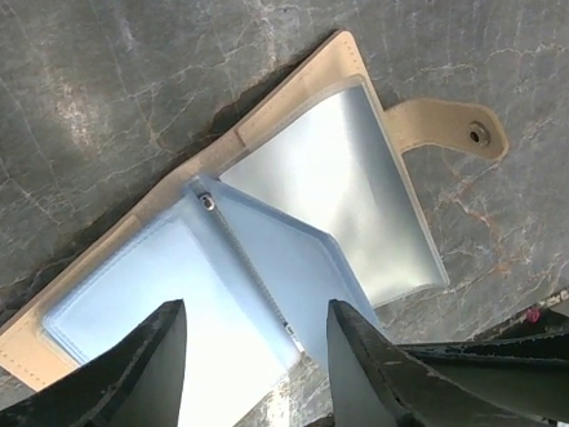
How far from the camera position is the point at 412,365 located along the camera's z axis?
100 millimetres

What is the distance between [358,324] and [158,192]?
0.084 m

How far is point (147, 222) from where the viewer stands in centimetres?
17.5

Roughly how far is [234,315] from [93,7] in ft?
0.352

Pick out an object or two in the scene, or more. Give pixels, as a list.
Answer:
- light blue card (133,308)

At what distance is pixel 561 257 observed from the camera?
1.209 feet

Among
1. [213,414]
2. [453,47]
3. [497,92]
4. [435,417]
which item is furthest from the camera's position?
[497,92]

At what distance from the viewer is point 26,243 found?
15.8 cm

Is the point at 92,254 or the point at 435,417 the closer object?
the point at 435,417

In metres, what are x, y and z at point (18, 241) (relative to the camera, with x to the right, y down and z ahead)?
(-0.076, 0.008, 0.157)

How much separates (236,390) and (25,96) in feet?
0.436

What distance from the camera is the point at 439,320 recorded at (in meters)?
0.303

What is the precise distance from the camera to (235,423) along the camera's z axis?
227 millimetres

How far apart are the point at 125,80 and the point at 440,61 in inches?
5.46

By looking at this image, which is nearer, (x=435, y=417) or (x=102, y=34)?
(x=435, y=417)

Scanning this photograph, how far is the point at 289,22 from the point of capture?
0.626 ft

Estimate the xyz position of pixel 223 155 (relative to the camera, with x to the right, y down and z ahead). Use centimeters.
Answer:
(-2.0, -1.9, 18.4)

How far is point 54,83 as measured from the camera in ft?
0.495
